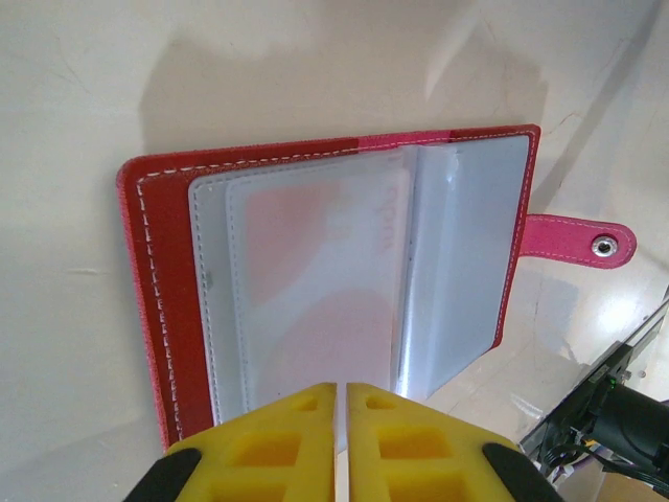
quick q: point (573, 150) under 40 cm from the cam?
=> yes
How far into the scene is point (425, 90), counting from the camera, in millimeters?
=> 122 mm
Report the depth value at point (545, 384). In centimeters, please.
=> 30.2 cm
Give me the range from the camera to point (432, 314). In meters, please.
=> 0.145 m
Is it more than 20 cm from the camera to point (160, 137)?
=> no
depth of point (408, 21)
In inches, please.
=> 4.3 in
